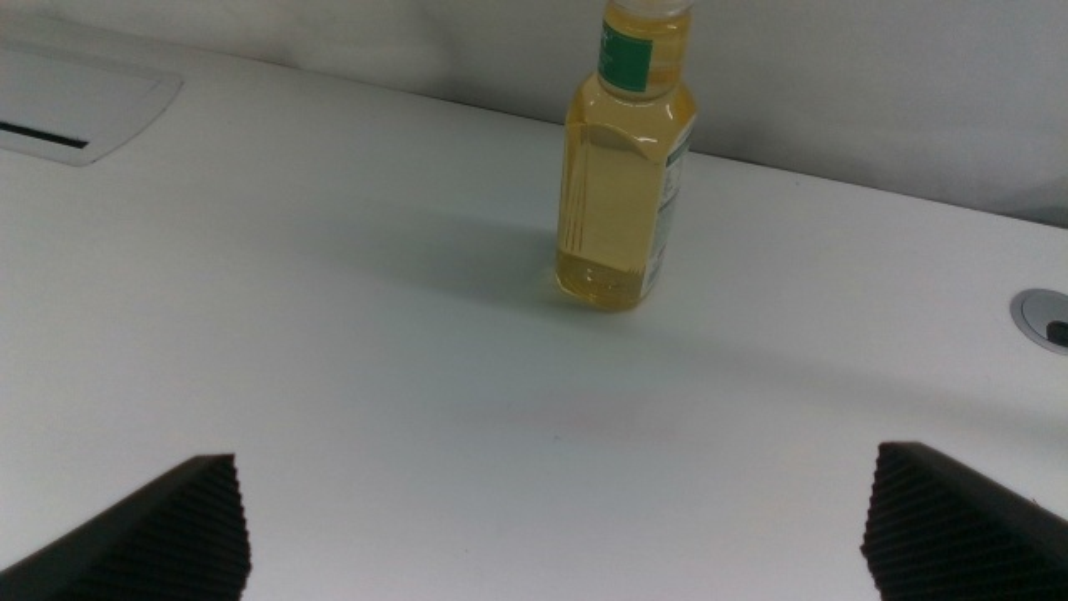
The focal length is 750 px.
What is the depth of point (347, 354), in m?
0.432
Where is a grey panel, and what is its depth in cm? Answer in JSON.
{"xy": [67, 101], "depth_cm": 58.2}
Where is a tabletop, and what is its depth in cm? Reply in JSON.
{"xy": [418, 416], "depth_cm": 40.6}
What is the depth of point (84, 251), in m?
0.471
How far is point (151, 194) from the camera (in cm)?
51.5
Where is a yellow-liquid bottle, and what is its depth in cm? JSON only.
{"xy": [626, 176], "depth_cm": 38.5}
